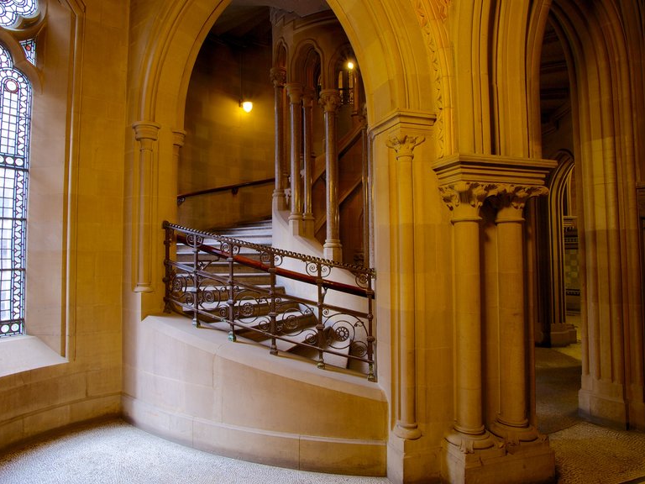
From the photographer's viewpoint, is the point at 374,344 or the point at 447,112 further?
the point at 374,344

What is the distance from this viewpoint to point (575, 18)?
458 cm

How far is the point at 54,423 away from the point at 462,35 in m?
4.63

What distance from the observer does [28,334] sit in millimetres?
3931

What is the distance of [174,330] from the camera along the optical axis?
3824 mm

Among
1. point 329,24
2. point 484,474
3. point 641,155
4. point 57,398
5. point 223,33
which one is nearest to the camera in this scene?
point 484,474

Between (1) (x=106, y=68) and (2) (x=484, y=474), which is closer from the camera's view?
(2) (x=484, y=474)

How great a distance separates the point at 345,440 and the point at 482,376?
107 centimetres

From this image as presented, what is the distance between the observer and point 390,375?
312 centimetres

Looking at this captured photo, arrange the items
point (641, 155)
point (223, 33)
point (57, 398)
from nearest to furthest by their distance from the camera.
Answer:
point (57, 398) → point (641, 155) → point (223, 33)

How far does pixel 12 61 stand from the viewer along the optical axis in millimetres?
3905

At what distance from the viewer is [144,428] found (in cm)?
387

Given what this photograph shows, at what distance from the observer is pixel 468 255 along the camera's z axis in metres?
3.03

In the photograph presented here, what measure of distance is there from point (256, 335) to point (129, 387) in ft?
4.48

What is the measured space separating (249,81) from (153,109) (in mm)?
5787

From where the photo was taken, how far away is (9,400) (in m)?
3.41

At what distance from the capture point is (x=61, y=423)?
379 centimetres

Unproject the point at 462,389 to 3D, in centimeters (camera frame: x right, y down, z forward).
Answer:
(94, 100, 305)

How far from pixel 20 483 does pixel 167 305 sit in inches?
73.3

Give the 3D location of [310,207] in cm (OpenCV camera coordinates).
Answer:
(-21, -55, 689)

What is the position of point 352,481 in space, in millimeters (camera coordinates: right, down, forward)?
(199, 1675, 3063)

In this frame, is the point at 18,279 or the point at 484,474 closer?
the point at 484,474

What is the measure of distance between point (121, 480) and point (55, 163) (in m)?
2.91
